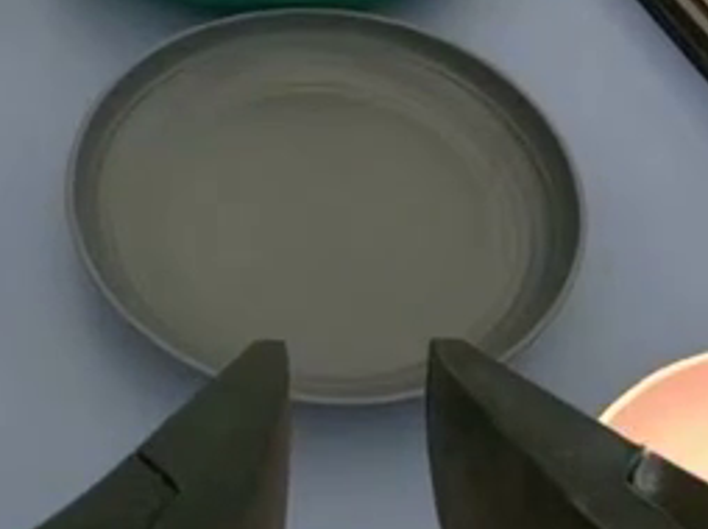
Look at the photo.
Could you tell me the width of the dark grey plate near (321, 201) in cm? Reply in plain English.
I'd put it at 19.3 centimeters.
